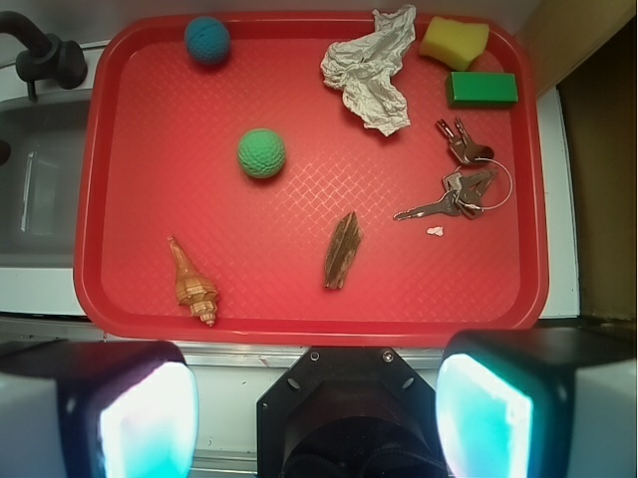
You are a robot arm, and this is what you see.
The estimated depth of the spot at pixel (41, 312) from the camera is 315 mm.
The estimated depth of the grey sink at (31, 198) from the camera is 326 mm.
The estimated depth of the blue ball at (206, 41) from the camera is 294 mm.
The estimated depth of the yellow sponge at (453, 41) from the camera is 298 mm.
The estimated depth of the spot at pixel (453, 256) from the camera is 301 mm.
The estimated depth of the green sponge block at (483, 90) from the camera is 303 mm.
